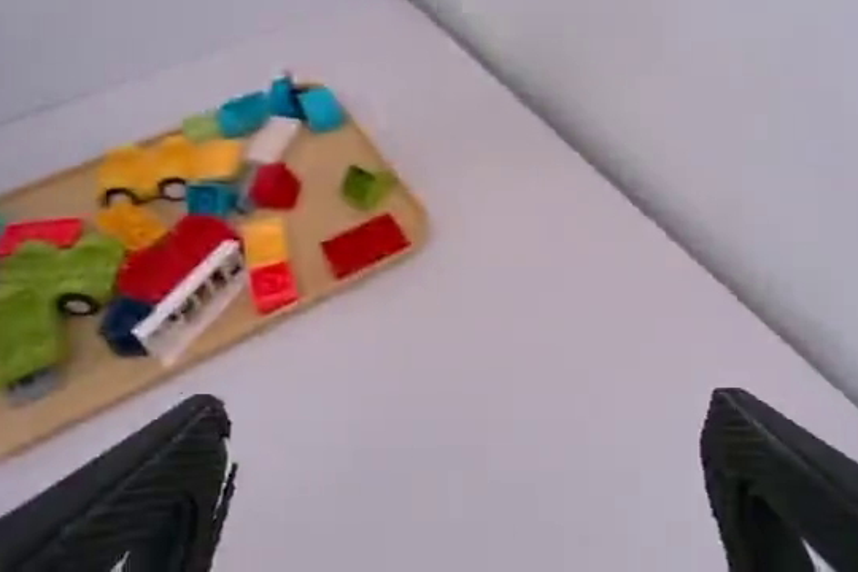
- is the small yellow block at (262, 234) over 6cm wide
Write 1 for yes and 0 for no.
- 0
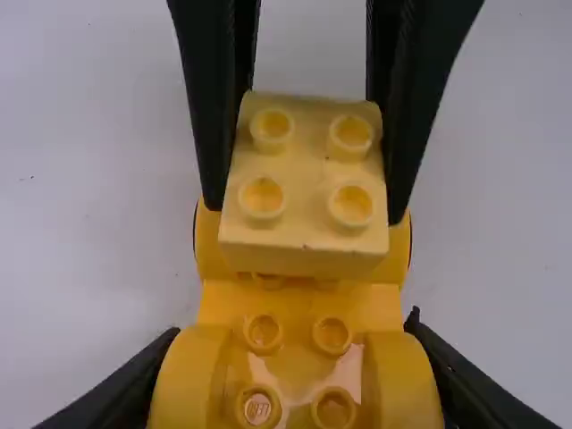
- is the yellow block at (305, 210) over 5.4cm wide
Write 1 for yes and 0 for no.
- 0
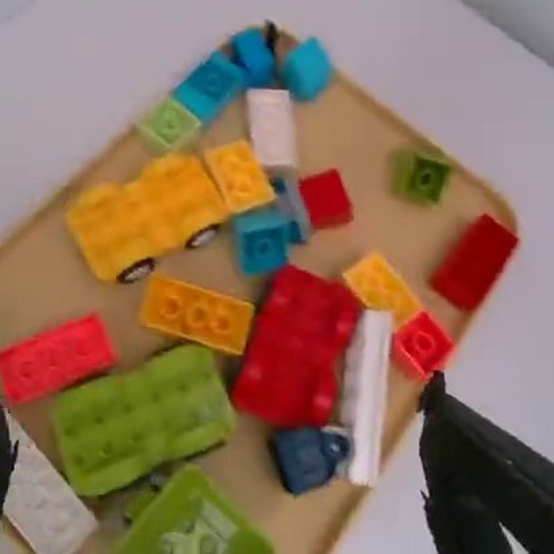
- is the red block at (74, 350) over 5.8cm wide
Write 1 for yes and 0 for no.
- 0
